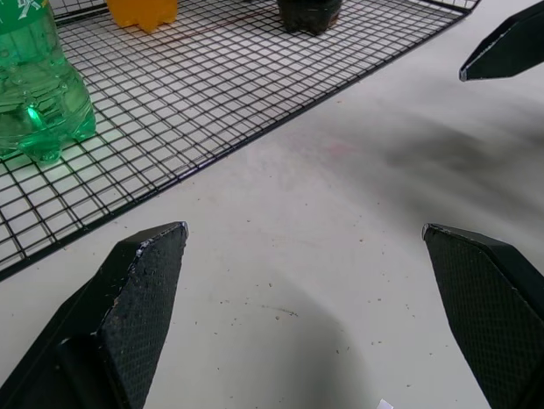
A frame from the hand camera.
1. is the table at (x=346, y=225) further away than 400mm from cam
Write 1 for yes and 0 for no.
0
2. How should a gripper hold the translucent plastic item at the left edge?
Gently around its sides, without crushing it.
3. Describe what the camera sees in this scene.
A pale, speckled surface fills much of the view, with dark gripper fingers reaching in from the edges. Toward the top, a black wire grid holds a green translucent bottle, with the lower parts of an orange object and a dark object also visible. Small dark crumbs or specks are scattered on the pale surface.
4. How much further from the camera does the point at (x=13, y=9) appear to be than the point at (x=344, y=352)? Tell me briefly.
Something like 29mm.
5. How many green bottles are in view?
There is one green bottle.
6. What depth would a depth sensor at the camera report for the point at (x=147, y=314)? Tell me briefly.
The point at (x=147, y=314) sits about 74mm away.
